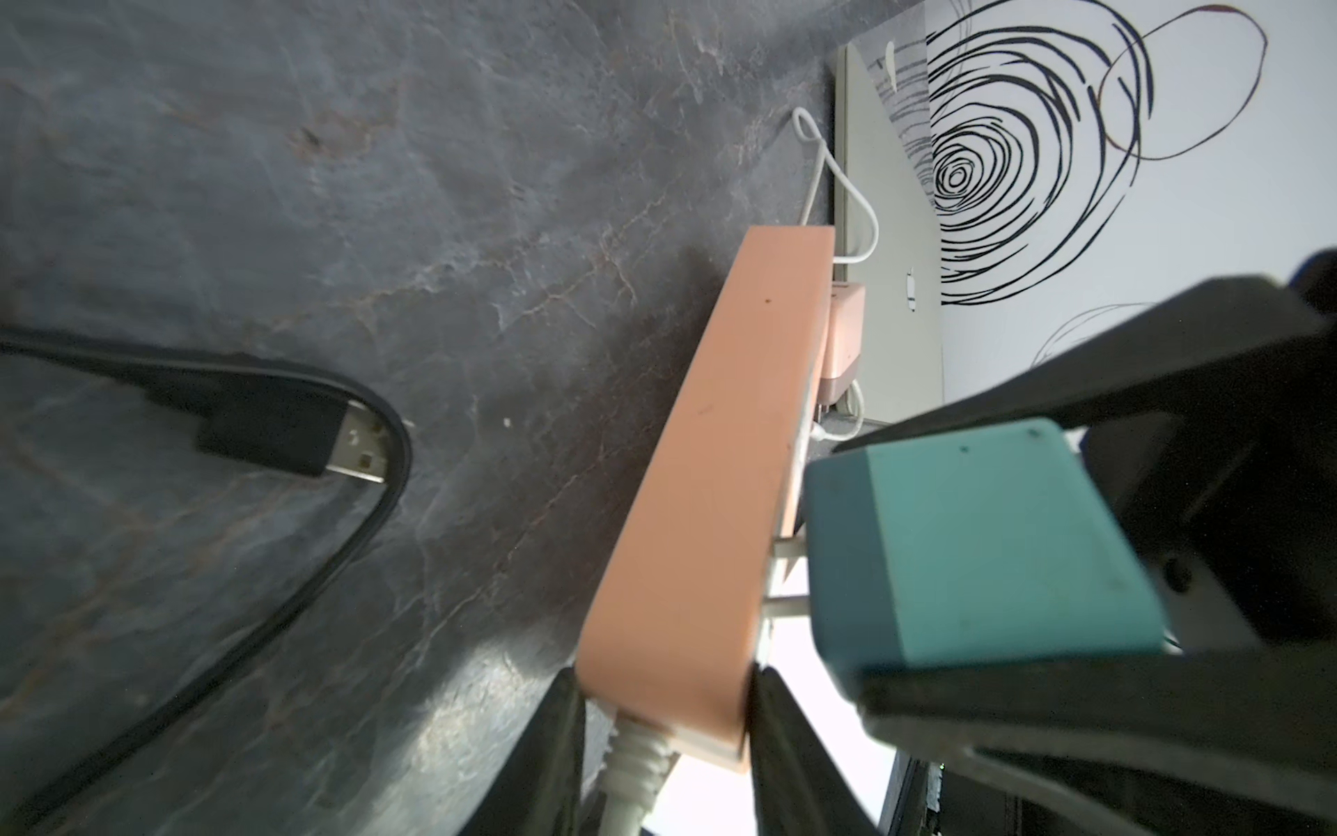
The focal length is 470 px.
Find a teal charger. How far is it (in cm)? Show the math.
Location: (972, 561)
Edges: (959, 431), (994, 662)
Apparent span = sqrt((994 - 959)^2 + (662 - 431)^2) = 234 px
Actual span: about 3.8 cm
Distance = focal length * actual span / apparent span = 470 * 3.8 / 234 = 7.6 cm
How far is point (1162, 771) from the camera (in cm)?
5.7
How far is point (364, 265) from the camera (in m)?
0.090
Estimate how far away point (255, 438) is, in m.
0.074
